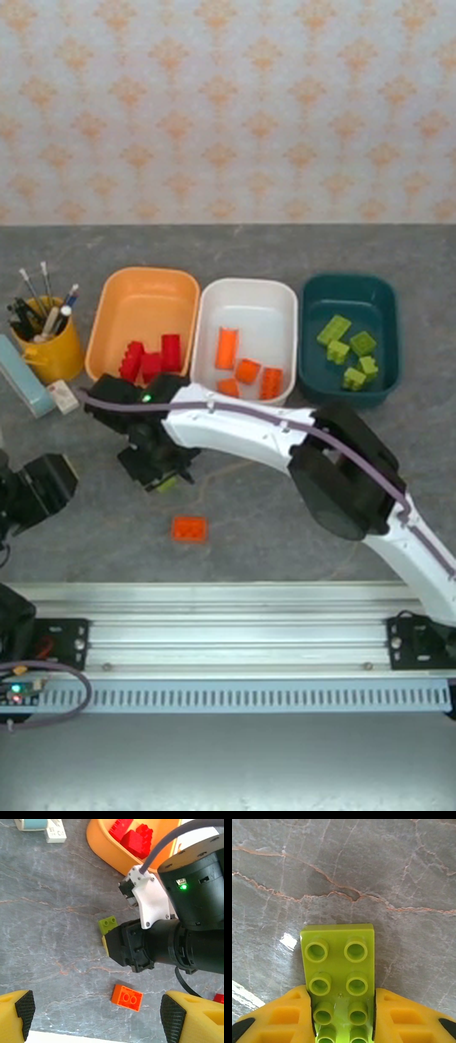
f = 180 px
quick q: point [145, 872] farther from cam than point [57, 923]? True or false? False.
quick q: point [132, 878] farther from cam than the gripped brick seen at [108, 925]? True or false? False.
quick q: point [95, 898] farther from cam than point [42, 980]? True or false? True.
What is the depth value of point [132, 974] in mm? 349mm.
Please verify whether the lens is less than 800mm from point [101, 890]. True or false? True.
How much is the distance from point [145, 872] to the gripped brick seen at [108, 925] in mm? 129mm.
